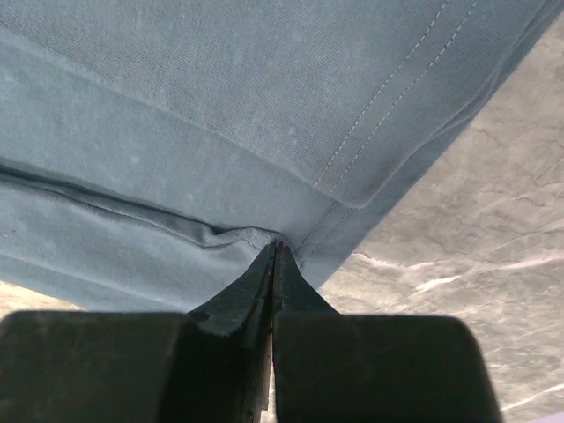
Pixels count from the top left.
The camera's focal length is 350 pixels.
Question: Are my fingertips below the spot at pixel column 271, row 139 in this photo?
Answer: Yes.

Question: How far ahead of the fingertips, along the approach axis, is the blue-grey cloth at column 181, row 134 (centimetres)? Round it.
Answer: 2 cm.

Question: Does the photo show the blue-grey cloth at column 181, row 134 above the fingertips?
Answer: Yes.

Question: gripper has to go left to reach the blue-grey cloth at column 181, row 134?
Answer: Yes.

